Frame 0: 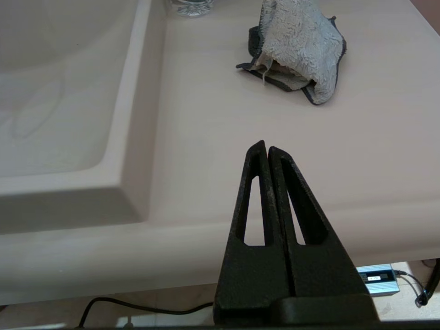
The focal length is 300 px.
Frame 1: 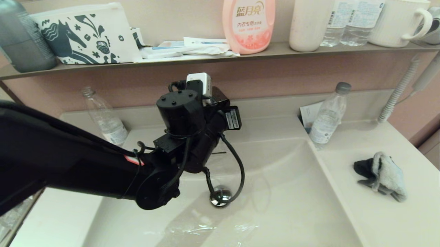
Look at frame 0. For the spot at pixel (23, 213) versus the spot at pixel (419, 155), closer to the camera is the spot at pixel (23, 213).
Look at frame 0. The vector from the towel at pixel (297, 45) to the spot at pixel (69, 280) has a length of 28.5 centimeters.
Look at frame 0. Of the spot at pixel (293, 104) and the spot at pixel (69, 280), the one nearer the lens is the spot at pixel (69, 280).
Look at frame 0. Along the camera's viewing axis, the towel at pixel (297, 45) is 27.9 centimeters out.
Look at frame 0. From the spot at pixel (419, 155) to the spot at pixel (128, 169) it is 26.3 centimeters.
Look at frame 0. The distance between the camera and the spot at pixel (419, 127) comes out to 28.2 centimeters.
